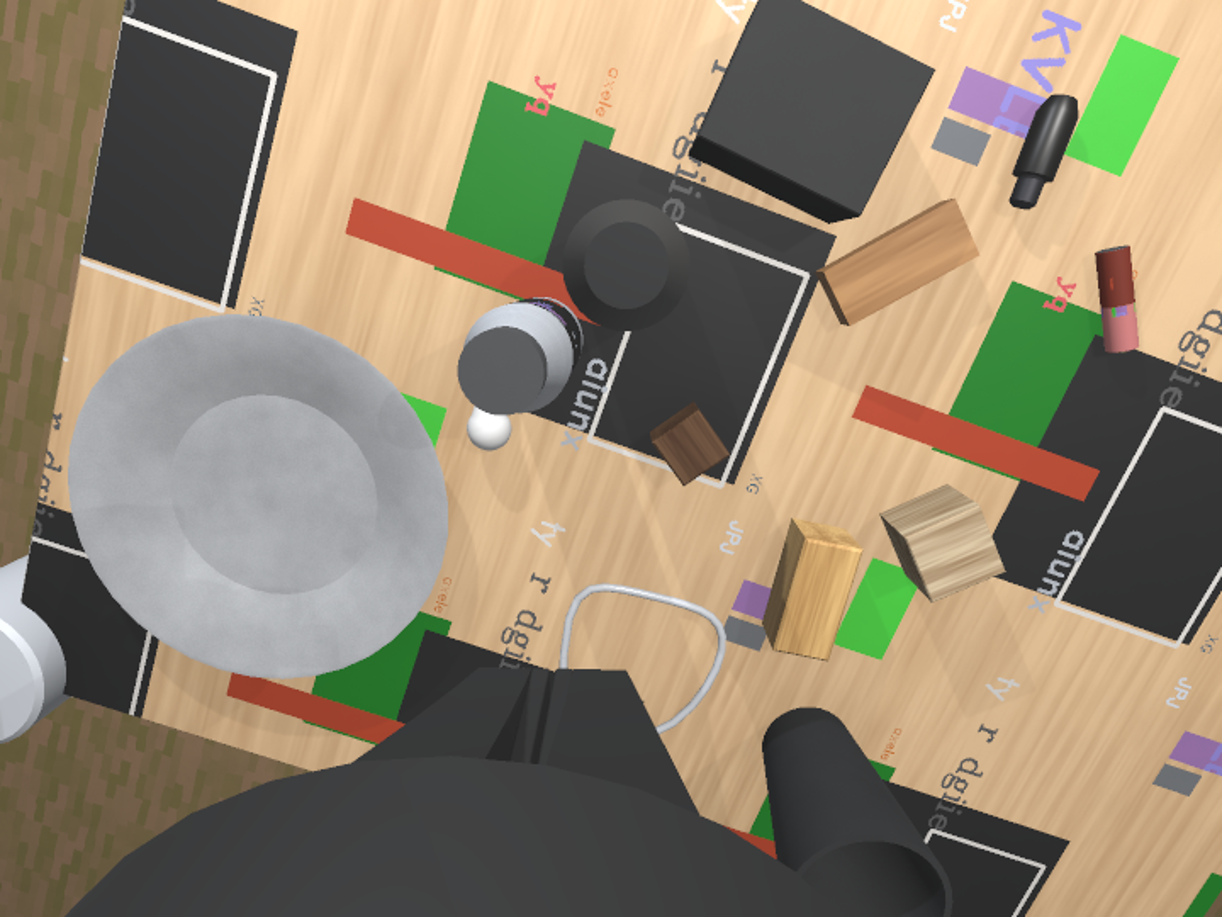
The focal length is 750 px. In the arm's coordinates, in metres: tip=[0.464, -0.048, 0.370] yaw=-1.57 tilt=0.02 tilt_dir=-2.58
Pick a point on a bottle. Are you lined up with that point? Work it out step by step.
Bottle: pixel (516, 359)
Spot straight below the gripper: (604, 387)
Gap right in the picture: about -0.027 m
Gap up in the picture: about 0.029 m
Picture right, in the arm's axes = (cos(yaw), sin(yaw)) = (cos(-1.57), sin(-1.57)) = (0.001, -1.000)
Picture up, in the arm's axes = (-sin(yaw), cos(yaw)) = (1.000, 0.001)
Move = gap right * picture right + gap up * picture up = -0.027 * (0.001, -1.000) + 0.029 * (1.000, 0.001) = (0.029, 0.027) m
Goal = tip + move = (0.464, -0.048) + (0.029, 0.027) = (0.493, -0.021) m
Length of the move = sqrt(0.029^2 + 0.027^2) = 0.040 m
Lined up (within 0.02 m)? 0.040 >= 0.02, so no
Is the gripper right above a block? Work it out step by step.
Block: pixel (688, 444)
Spot straight below the gripper: (604, 387)
Gap right in the picture: about 0.042 m
Gap up in the picture: about -0.023 m
Picture right, in the arm's axes = (cos(yaw), sin(yaw)) = (cos(-1.57), sin(-1.57)) = (0.001, -1.000)
Picture up, in the arm's axes = (-sin(yaw), cos(yaw)) = (1.000, 0.001)
Move = gap right * picture right + gap up * picture up = 0.042 * (0.001, -1.000) + (-0.023) * (1.000, 0.001) = (-0.023, -0.042) m
Goal = tip + move = (0.464, -0.048) + (-0.023, -0.042) = (0.441, -0.090) m
Length of the move = sqrt((-0.023)^2 + (-0.042)^2) = 0.048 m
Lined up (within 0.02 m)? 0.048 >= 0.02, so no
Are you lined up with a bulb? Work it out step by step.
Bulb: pixel (487, 430)
Spot straight below the gripper: (604, 387)
Gap right in the picture: about -0.058 m
Gap up in the picture: about -0.019 m
Picture right, in the arm's axes = (cos(yaw), sin(yaw)) = (cos(-1.57), sin(-1.57)) = (0.001, -1.000)
Picture up, in the arm's axes = (-sin(yaw), cos(yaw)) = (1.000, 0.001)
Move = gap right * picture right + gap up * picture up = -0.058 * (0.001, -1.000) + (-0.019) * (1.000, 0.001) = (-0.019, 0.058) m
Goal = tip + move = (0.464, -0.048) + (-0.019, 0.058) = (0.445, 0.010) m
Length of the move = sqrt((-0.019)^2 + 0.058^2) = 0.061 m
Lined up (within 0.02 m)? 0.061 >= 0.02, so no
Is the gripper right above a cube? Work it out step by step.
Cube: pixel (942, 542)
Spot straight below the gripper: (604, 387)
Gap right in the picture: about 0.168 m
Gap up in the picture: about -0.069 m
Picture right, in the arm's axes = (cos(yaw), sin(yaw)) = (cos(-1.57), sin(-1.57)) = (0.001, -1.000)
Picture up, in the arm's axes = (-sin(yaw), cos(yaw)) = (1.000, 0.001)
Move = gap right * picture right + gap up * picture up = 0.168 * (0.001, -1.000) + (-0.069) * (1.000, 0.001) = (-0.069, -0.168) m
Goal = tip + move = (0.464, -0.048) + (-0.069, -0.168) = (0.395, -0.216) m
Length of the move = sqrt((-0.069)^2 + (-0.168)^2) = 0.182 m
Lined up (within 0.02 m)? 0.182 >= 0.02, so no
